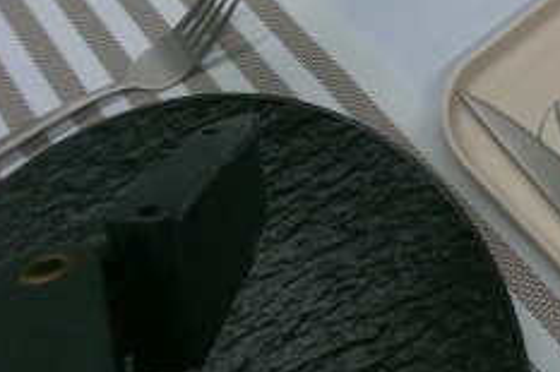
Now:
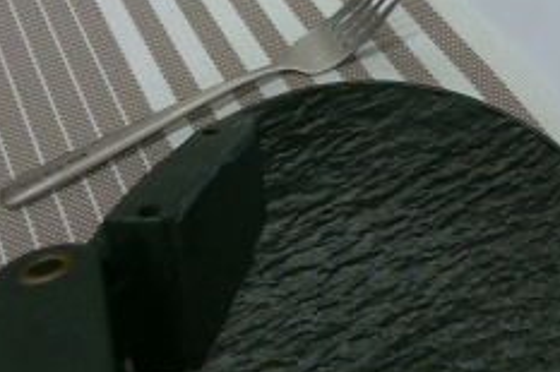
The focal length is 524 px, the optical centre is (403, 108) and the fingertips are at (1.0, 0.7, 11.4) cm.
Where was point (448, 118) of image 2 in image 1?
[285, 127]
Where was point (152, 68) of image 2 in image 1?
out of view
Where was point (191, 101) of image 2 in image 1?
[25, 131]
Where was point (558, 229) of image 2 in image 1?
[399, 231]
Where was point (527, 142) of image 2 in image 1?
[364, 144]
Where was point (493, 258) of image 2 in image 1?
[337, 267]
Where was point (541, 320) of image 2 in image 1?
[384, 326]
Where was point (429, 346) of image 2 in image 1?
[272, 366]
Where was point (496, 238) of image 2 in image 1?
[338, 246]
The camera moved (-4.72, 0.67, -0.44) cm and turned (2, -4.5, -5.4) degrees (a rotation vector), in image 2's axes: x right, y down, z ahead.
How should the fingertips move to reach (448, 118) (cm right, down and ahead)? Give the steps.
Same point in image 1: (285, 127)
Lens distortion: small
Corrected for the turn = (285, 127) rotated by (-2, 4.5, 5.4) degrees = (325, 136)
Parallax in x = 325 − 448 = -123 px
Pixels from centre = 325 − 403 = -78 px
Depth = (focal length × move right − pixels from centre × move ahead) / parallax = (524 × (-4.72) − (-78) × (-0.44)) / (-123) = (-2473.28 − 34.32) / (-123) = -2507.6 / (-123) = 20.4 cm
Right of the camera = (x − centre x) × depth / focal length = (448 − 403) × 20.4 / 524 = 1.8 cm
Down from the camera = (y − centre y) × depth / focal length = (118 − 108) × 20.4 / 524 = 0.4 cm
Offset = (right, down, depth) − fingertips = (1.8, 0.4, 20.4) − (1.0, 0.7, 11.4) = (0.8, -0.3, 9.0) cm
Between the fingers? no
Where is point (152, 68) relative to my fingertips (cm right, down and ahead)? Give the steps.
Same point in image 1: out of view, so can't triangulate
Depth by eye ≈ 24.7 cm
Right of the camera = (x − centre x) × depth / focal length = (152 − 403) × 24.7 / 524 = -11.8 cm
Down from the camera = (y − centre y) × depth / focal length = (68 − 108) × 24.7 / 524 = -1.9 cm
Offset = (right, down, depth) − fingertips = (-11.8, -1.9, 24.7) − (1.0, 0.7, 11.4) = (-12.8, -2.6, 13.3) cm
Between the fingers? no
